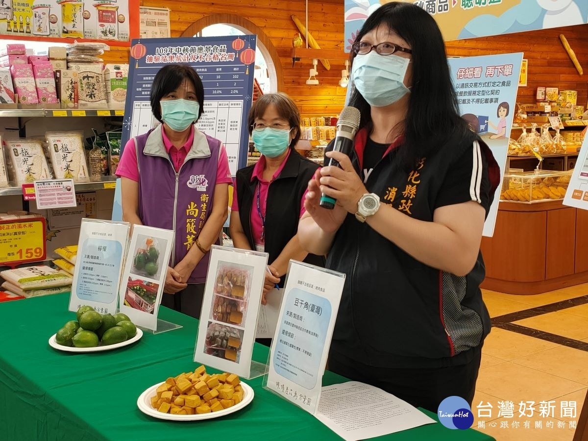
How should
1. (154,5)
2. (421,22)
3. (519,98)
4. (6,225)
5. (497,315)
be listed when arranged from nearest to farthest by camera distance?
(421,22) → (6,225) → (497,315) → (154,5) → (519,98)

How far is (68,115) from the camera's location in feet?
12.2

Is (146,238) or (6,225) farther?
(6,225)

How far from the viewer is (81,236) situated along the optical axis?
2.17 metres

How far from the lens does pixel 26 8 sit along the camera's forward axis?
3842mm

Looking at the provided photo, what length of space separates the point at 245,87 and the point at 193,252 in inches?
49.9

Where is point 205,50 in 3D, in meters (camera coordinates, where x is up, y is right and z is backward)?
(1.00, -0.52, -3.72)

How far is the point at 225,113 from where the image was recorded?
142 inches

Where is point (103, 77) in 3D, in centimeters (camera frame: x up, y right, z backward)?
(90, -120, -398)

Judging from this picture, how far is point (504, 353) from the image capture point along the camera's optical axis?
4.39m

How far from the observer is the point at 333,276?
137cm

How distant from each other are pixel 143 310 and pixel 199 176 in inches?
34.0

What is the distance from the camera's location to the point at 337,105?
36.9 feet

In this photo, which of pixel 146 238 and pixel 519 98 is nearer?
pixel 146 238

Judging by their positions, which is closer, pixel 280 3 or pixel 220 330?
pixel 220 330

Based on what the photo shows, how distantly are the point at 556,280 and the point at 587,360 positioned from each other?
2018mm

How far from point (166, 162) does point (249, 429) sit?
5.25 feet

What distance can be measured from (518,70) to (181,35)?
6.56m

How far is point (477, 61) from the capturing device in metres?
3.67

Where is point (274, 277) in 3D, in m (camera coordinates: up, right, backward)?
(-0.22, -0.08, -2.45)

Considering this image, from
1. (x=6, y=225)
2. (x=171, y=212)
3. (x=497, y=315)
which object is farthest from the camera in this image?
(x=497, y=315)

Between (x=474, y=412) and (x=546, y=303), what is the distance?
2671mm

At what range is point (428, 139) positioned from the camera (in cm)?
148
